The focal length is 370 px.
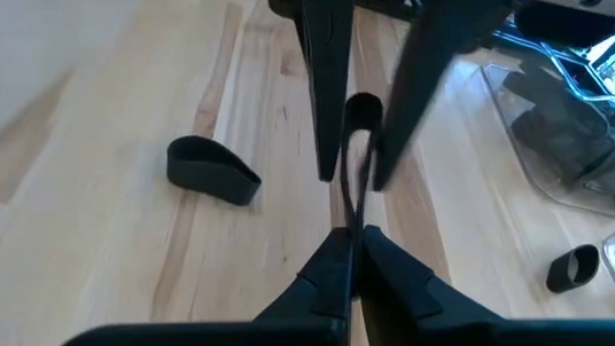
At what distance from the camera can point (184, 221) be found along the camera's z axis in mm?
224

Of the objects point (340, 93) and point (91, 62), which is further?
point (91, 62)

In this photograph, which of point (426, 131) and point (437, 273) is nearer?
point (437, 273)

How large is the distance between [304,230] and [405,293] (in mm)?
180

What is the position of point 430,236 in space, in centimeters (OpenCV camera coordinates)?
(9.2, 4.7, 27.1)

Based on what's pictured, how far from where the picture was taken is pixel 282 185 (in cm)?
26.2

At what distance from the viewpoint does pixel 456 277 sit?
25.5cm

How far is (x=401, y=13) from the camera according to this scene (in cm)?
48.0

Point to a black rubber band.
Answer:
(353,163)

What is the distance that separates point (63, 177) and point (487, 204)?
31.0 centimetres

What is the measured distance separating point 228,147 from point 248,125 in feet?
0.09

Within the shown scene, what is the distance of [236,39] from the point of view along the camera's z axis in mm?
353

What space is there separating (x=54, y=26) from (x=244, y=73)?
146mm

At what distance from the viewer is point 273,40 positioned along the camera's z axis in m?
0.37

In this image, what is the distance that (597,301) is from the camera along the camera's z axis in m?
0.28

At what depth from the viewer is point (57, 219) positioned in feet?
0.67

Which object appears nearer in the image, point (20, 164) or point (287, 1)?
point (287, 1)

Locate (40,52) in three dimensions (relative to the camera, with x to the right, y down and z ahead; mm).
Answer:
(-190, -86, 273)
